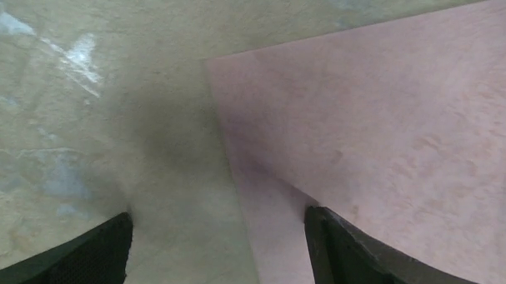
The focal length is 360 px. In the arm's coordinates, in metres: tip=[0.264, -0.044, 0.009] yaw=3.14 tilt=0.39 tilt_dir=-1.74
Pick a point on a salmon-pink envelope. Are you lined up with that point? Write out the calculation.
Salmon-pink envelope: at (408, 120)
Spot straight below the gripper: (224, 209)
Gap right in the picture ≈ 0.071 m
Gap up in the picture ≈ 0.040 m
Picture right, in the arm's axes = (cos(yaw), sin(yaw)) = (cos(3.14), sin(3.14)) = (-1.000, 0.002)
Picture up, in the arm's axes = (-sin(yaw), cos(yaw)) = (-0.002, -1.000)
Move = gap right * picture right + gap up * picture up = 0.071 * (-1.000, 0.002) + 0.040 * (-0.002, -1.000) = (-0.071, -0.040) m
Goal = tip + move = (0.264, -0.044) + (-0.071, -0.040) = (0.193, -0.084) m
Length of the move = sqrt((-0.071)^2 + (-0.040)^2) = 0.081 m
Lined up (within 0.02 m)? 0.081 >= 0.02, so no
